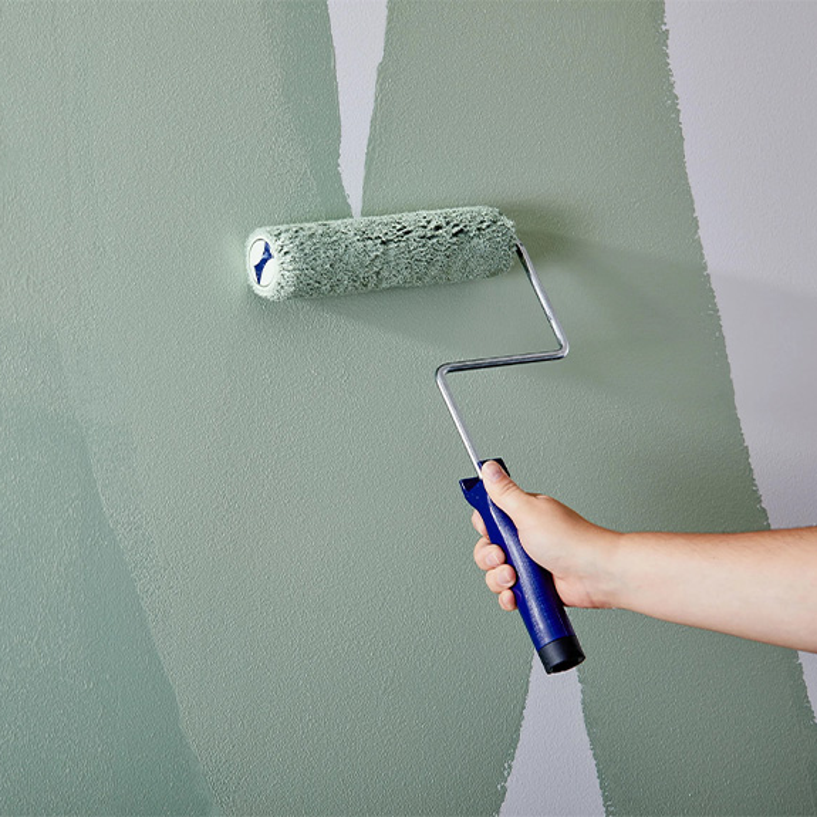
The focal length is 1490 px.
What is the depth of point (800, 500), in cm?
137.2
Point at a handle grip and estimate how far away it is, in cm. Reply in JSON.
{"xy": [529, 586], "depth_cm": 111.8}
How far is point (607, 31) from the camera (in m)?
1.31
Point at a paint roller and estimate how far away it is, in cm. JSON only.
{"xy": [418, 267], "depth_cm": 118.4}
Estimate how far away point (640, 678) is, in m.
1.32
